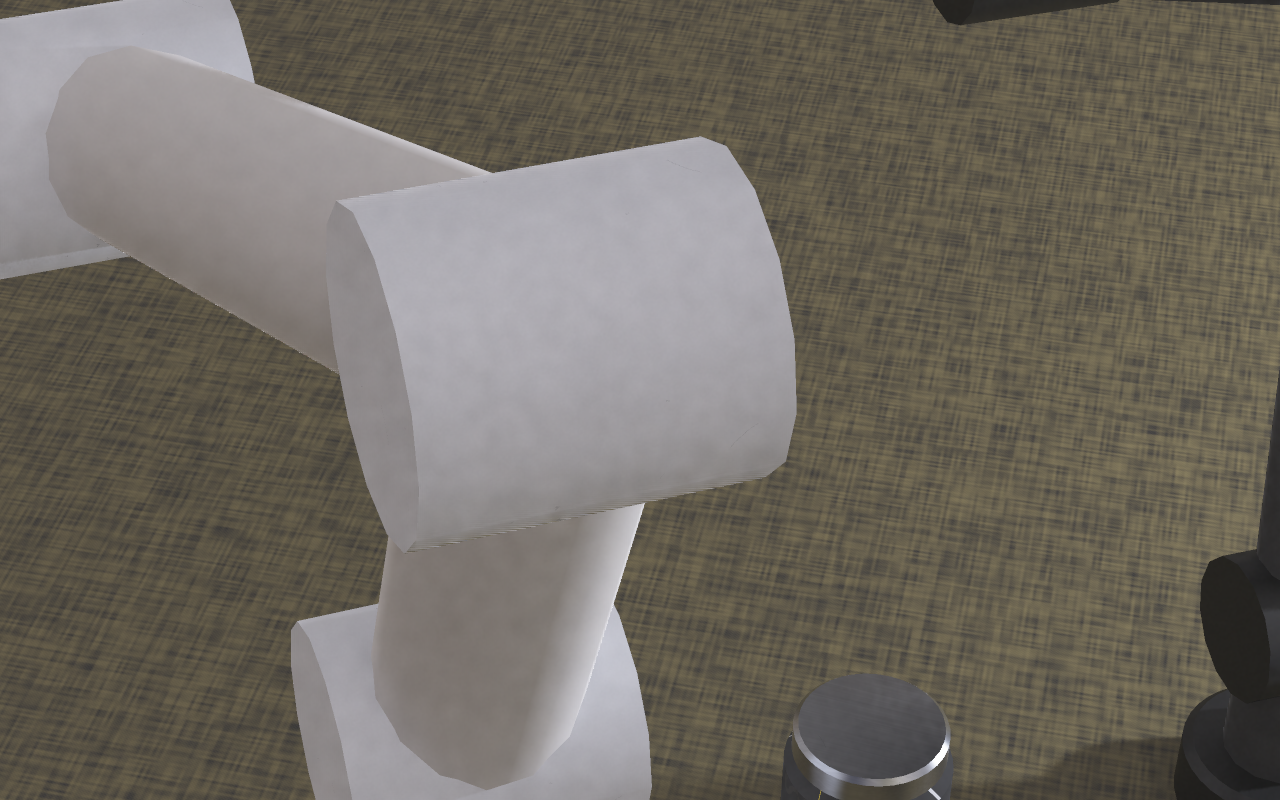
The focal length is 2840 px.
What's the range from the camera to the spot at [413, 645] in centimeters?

91.1 cm

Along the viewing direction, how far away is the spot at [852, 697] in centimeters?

114.6 cm

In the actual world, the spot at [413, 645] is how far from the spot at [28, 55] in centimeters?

30.4 cm

